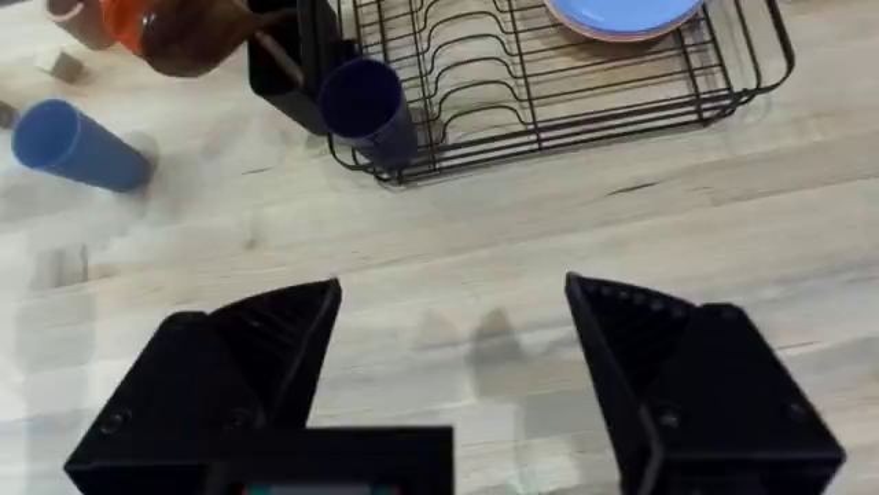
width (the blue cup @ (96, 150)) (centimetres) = 6.8
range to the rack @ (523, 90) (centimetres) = 54.0
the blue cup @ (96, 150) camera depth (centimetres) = 51.7
